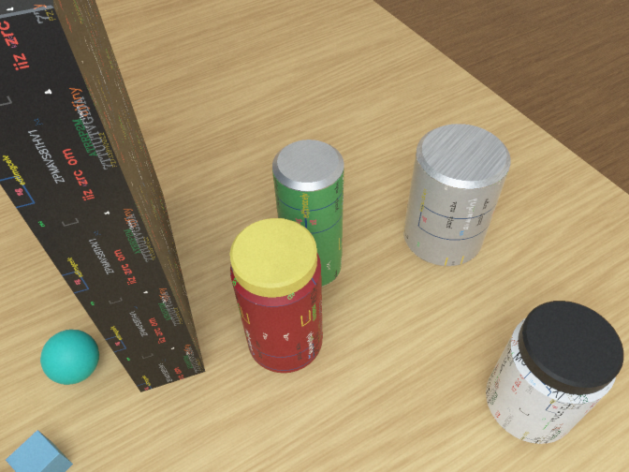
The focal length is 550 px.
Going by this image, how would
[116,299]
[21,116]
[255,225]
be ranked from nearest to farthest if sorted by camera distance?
[21,116] < [116,299] < [255,225]

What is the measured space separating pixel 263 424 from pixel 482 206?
24.1cm

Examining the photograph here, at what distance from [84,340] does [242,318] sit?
131 millimetres

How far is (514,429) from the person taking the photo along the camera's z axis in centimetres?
39.7

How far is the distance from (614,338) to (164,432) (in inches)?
12.60

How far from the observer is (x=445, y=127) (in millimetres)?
458

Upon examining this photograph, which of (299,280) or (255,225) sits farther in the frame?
(255,225)

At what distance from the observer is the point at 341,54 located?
2.348 feet

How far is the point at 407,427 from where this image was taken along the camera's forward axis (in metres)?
0.416

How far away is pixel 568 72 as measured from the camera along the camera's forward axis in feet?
6.209

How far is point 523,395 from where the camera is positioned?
1.189 feet

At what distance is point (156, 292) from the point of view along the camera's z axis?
34.8 cm

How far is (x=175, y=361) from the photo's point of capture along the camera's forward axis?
0.419m

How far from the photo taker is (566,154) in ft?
1.943

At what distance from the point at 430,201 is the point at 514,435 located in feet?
0.607

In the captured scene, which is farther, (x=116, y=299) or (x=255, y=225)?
(x=255, y=225)

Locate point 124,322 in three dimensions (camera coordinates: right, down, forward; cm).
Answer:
(-12.4, 5.7, 36.0)

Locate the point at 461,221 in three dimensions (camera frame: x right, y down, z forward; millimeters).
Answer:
(120, -12, 451)

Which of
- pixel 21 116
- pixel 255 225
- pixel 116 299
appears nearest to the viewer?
pixel 21 116

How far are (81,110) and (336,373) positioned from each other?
0.289 meters

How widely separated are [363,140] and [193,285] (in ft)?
0.822

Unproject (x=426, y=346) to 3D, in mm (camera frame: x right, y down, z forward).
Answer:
(92, 91, 457)
